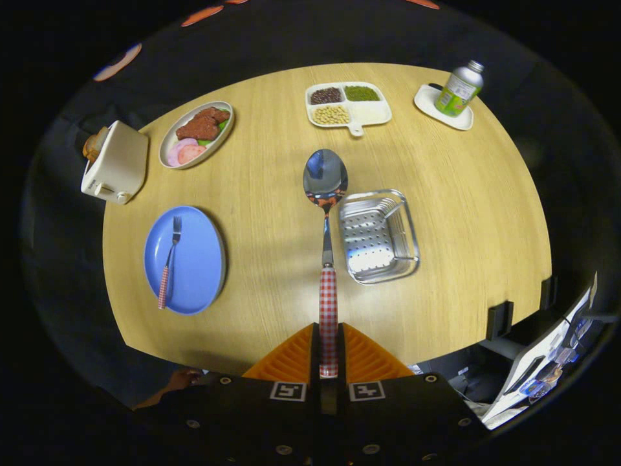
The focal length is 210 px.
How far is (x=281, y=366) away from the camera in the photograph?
0.081 metres

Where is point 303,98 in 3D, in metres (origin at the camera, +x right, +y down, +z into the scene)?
(-0.023, -0.322, 0.357)

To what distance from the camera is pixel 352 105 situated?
12.56 inches

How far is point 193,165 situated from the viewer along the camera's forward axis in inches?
14.31

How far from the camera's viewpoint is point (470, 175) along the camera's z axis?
0.926 ft

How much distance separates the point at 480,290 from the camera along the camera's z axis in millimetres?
252

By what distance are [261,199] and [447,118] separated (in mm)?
406

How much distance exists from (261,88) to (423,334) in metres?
0.664

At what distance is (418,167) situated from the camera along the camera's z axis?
29.8 centimetres

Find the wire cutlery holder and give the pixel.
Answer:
[378,236]

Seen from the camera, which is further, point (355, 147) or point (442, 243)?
point (355, 147)

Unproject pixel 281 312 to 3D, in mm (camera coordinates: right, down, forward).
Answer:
(-45, 137, 296)

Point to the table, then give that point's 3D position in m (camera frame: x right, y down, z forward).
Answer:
[459,168], at (0.255, -0.134, 0.287)

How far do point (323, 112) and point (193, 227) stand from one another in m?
0.327

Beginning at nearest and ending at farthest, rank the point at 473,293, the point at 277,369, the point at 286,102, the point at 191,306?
the point at 277,369 < the point at 473,293 < the point at 191,306 < the point at 286,102

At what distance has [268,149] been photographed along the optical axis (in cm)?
34.5

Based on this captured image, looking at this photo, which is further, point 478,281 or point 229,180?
point 229,180

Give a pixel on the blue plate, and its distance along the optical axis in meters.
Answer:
(197, 259), 0.325 meters

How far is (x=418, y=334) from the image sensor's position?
25.8 cm

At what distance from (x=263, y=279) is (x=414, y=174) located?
303 mm
